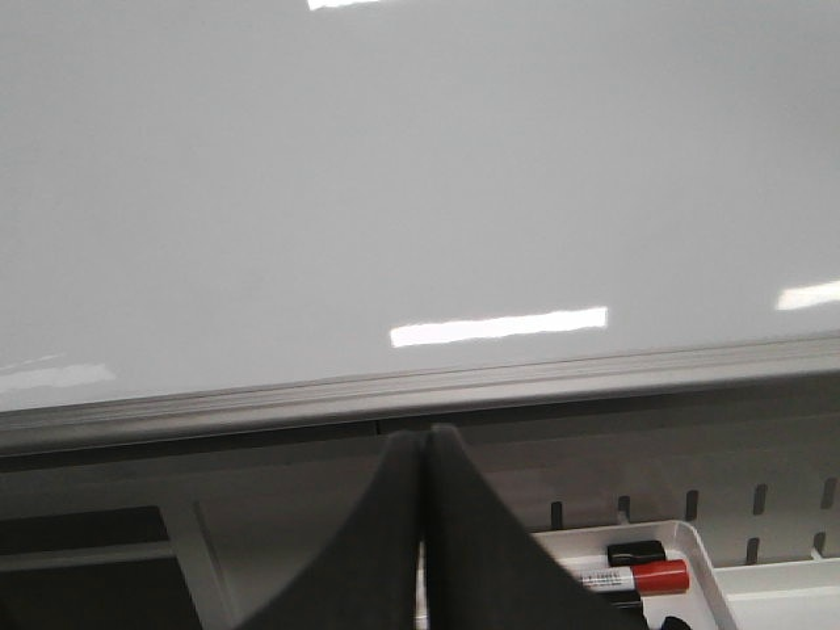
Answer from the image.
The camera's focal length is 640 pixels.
The remaining forward travel before the fingers are even with the marker @ (654, 578) is 186 mm.
For alignment with the marker @ (654, 578), the direction of travel is right.
